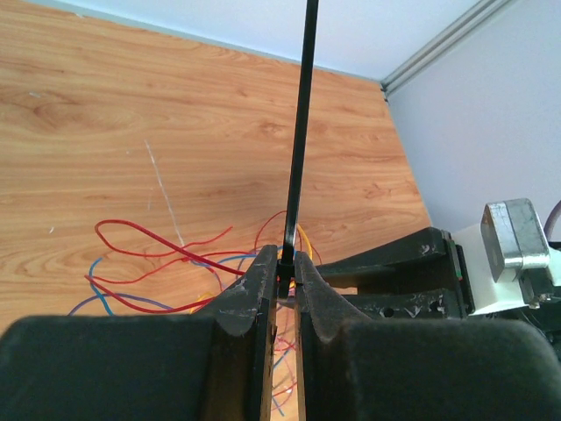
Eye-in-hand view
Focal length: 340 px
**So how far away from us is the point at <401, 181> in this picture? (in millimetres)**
About 732 millimetres.

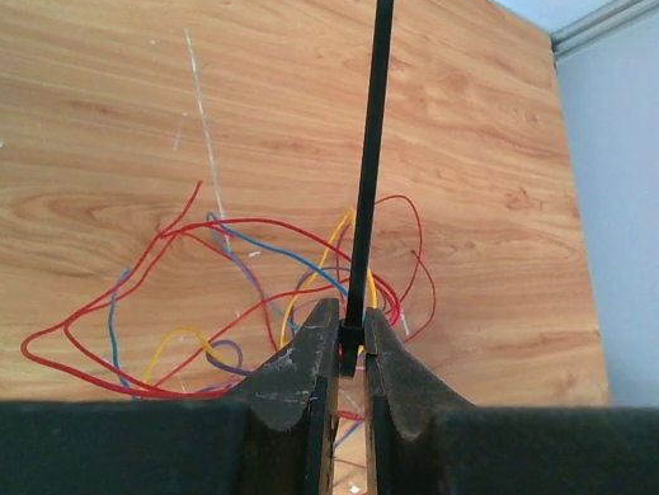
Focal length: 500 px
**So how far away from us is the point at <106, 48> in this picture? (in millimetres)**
About 330 millimetres.

